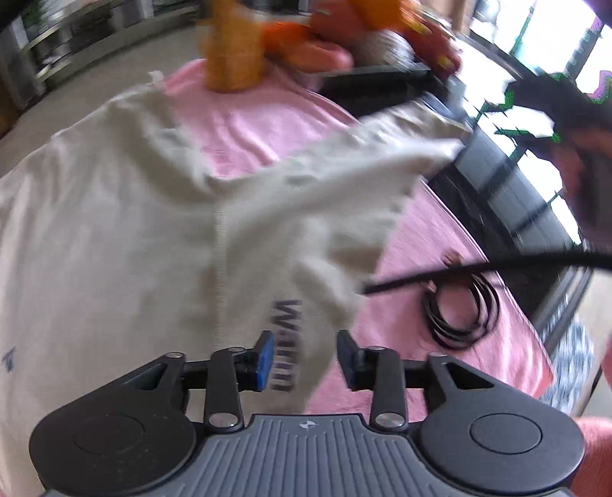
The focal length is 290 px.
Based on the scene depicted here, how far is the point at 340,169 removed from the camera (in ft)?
0.88

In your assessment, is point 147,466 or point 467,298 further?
point 467,298

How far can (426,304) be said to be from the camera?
213mm

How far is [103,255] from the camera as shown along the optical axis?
0.683 ft

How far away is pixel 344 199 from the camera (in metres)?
0.25

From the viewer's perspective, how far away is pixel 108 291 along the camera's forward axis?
0.20 m

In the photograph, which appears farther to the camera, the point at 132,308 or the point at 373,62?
the point at 373,62

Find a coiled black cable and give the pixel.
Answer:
[459, 306]

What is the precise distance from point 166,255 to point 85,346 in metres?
0.11

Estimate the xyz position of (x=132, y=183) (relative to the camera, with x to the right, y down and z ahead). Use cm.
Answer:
(-18.1, -8.9, 24.3)

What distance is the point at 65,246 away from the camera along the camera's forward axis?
8.17 inches

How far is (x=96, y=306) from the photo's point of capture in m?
0.19

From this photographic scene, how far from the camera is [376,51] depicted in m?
0.30

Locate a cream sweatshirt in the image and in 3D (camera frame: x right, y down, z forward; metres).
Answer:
[115, 229], at (-0.181, -0.037, 0.220)

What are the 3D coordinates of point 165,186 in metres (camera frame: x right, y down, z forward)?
(-0.138, -0.080, 0.242)

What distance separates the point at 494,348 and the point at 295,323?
6.74 inches

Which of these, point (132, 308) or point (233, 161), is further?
point (233, 161)

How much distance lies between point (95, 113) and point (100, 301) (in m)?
0.31

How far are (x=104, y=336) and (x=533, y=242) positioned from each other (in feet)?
1.47
